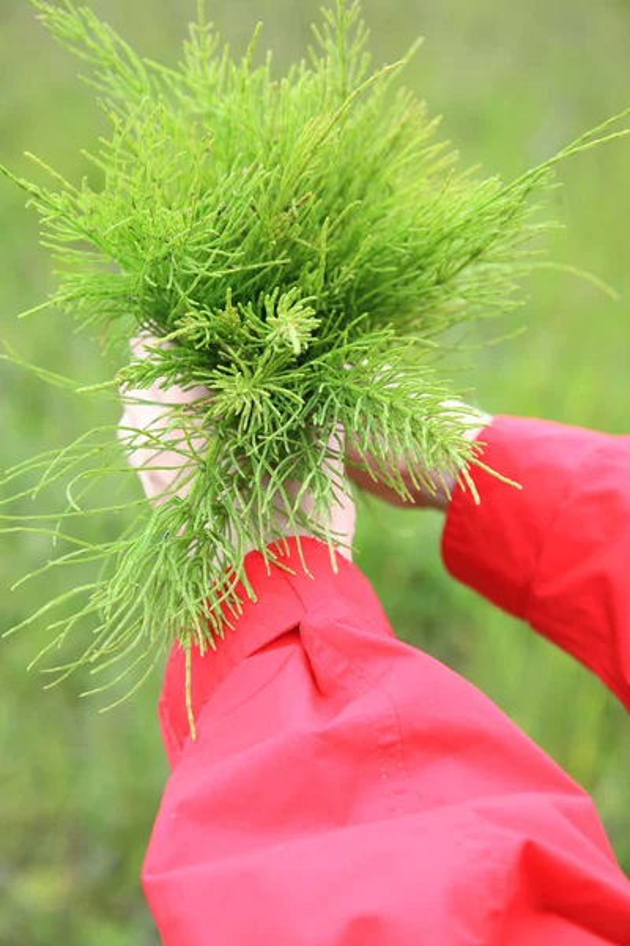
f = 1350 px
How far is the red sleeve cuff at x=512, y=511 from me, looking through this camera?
33.1 inches

